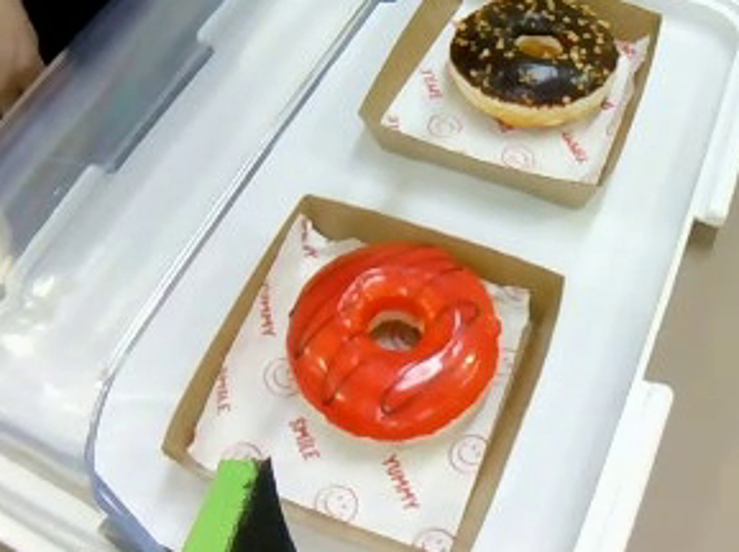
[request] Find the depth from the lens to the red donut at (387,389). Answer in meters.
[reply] approximately 0.367 meters
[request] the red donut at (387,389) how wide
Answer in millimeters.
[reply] approximately 88 millimeters
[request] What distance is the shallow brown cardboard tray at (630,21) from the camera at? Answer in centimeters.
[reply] approximately 53.8 centimeters
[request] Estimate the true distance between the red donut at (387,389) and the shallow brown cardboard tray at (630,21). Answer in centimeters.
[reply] approximately 28.0 centimeters
